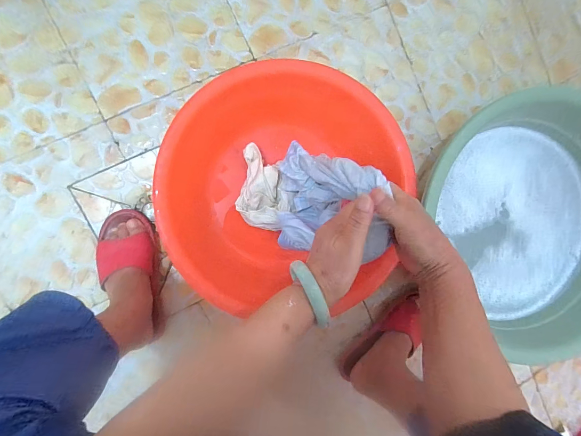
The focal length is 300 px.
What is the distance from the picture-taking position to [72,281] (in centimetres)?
55.8

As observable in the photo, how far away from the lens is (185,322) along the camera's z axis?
1.952 feet

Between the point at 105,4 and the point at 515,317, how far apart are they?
0.979 metres

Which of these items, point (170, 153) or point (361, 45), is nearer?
point (170, 153)

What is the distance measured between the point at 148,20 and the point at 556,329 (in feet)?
3.230

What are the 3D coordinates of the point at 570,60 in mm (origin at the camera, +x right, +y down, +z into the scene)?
(635, -357, 690)

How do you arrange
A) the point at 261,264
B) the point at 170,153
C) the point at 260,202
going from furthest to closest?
the point at 261,264
the point at 260,202
the point at 170,153

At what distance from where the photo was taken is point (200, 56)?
0.574 m

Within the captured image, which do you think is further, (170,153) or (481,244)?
(481,244)

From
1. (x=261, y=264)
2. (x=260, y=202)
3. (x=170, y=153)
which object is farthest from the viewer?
(x=261, y=264)

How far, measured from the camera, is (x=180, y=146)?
0.455 m

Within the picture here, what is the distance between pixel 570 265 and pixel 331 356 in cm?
52.0

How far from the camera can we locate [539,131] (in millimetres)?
585

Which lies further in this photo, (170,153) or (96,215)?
(96,215)

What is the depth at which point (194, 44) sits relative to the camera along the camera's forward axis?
57.1 cm

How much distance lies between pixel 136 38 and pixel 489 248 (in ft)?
2.517

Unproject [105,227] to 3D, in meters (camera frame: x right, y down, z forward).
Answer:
(-0.341, 0.017, 0.560)

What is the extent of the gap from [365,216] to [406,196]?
86 millimetres

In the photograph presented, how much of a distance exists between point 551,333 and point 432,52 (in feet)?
2.059

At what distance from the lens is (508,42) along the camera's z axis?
2.180ft

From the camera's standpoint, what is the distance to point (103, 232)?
55.8 centimetres

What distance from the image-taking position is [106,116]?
1.812ft

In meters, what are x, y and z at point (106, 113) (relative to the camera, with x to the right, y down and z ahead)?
(-0.334, -0.190, 0.553)
